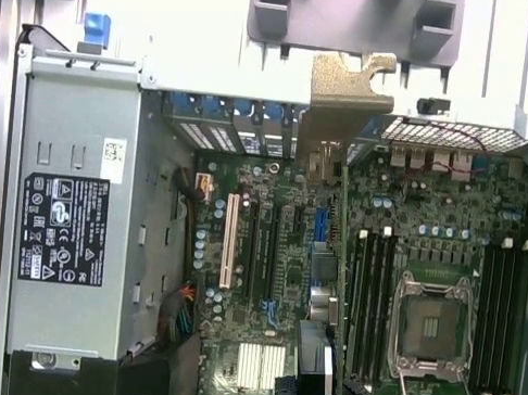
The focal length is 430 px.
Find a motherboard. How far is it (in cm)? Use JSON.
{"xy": [437, 238], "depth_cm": 40.5}
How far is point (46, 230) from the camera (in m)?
0.251
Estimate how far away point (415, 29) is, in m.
0.401
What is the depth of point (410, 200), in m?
0.403
